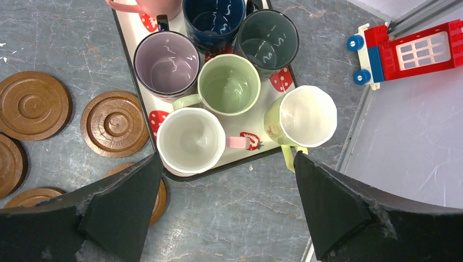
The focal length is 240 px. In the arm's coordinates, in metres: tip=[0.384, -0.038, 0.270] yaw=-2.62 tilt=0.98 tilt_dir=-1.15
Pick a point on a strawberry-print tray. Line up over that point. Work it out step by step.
Strawberry-print tray: pixel (137, 25)
Where the gripper would land: (211, 155)
Error right in the picture ≈ -0.121 m
Error up in the picture ≈ 0.218 m
Picture right, in the arm's axes = (cos(yaw), sin(yaw)) = (cos(-2.62), sin(-2.62)) = (-0.867, -0.498)
Picture up, in the arm's axes = (-sin(yaw), cos(yaw)) = (0.498, -0.867)
Move = error right × picture right + error up × picture up = -0.121 × (-0.867, -0.498) + 0.218 × (0.498, -0.867) = (0.213, -0.129) m
Target = tip + move = (0.384, -0.038) + (0.213, -0.129) = (0.597, -0.167) m
Distance to move = √(0.213² + (-0.129)²) = 0.249 m
Lined up already (within 0.02 m)? 0.249 ≥ 0.02, so no
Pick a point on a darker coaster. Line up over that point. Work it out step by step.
Darker coaster: pixel (13, 158)
Where the gripper would land: (211, 155)
Error right in the picture ≈ -0.297 m
Error up in the picture ≈ -0.005 m
Picture right, in the arm's axes = (cos(yaw), sin(yaw)) = (cos(-2.62), sin(-2.62)) = (-0.867, -0.498)
Picture up, in the arm's axes = (-sin(yaw), cos(yaw)) = (0.498, -0.867)
Move = error right × picture right + error up × picture up = -0.297 × (-0.867, -0.498) + (-0.005) × (0.498, -0.867) = (0.255, 0.152) m
Target = tip + move = (0.384, -0.038) + (0.255, 0.152) = (0.639, 0.114) m
Distance to move = √(0.255² + 0.152²) = 0.297 m
Lined up already (within 0.02 m)? 0.297 ≥ 0.02, so no
